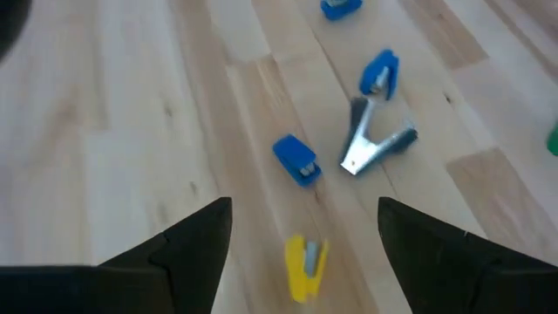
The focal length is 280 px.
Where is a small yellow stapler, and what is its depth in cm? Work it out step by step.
Location: (305, 254)
Edges: (287, 266), (323, 273)
Span in the image = √((323 - 287)² + (273 - 266)²) = 37 px
Physical span ≈ 2.2 cm
Distance from the camera = focal length × physical span / span in the image = 280 × 2.2 / 37 = 16.6 cm
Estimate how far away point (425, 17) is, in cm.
26.6
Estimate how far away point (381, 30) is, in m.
0.262
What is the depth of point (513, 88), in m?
0.231
